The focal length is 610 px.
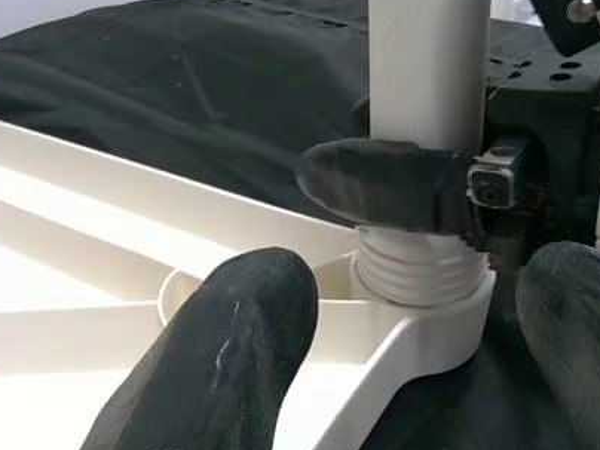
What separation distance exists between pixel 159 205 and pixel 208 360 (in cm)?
22.7

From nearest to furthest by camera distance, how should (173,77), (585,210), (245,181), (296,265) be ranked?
(296,265)
(585,210)
(245,181)
(173,77)

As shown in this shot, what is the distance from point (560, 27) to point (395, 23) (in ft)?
0.160

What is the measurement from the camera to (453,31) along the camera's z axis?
0.166 meters

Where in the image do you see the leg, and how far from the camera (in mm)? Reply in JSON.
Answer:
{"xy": [426, 20], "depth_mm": 165}

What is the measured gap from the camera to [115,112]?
447 mm

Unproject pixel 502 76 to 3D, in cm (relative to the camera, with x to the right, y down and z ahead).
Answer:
(5.9, -4.3, 17.0)

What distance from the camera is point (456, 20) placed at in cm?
16.5

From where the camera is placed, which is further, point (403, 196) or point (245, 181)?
point (245, 181)

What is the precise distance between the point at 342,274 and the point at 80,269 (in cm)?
11.7

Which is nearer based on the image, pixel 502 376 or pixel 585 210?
pixel 585 210

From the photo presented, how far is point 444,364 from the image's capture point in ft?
0.751

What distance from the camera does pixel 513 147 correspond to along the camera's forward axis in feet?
0.511

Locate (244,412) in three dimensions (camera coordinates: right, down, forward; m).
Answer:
(-0.006, 0.020, 0.065)

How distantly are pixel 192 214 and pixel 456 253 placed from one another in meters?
0.127

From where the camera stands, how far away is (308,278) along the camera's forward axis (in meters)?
0.097

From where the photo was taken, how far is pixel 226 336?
0.228 ft

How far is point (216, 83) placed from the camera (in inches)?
19.40
